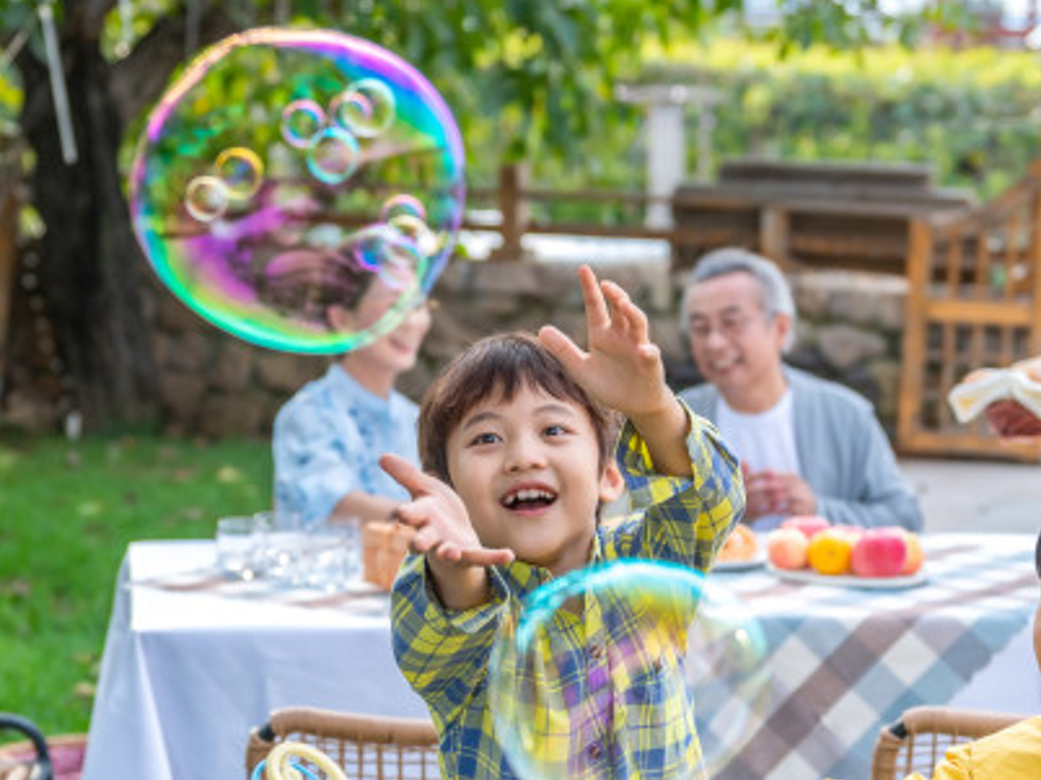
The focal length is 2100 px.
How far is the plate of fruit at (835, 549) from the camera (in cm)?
421.9
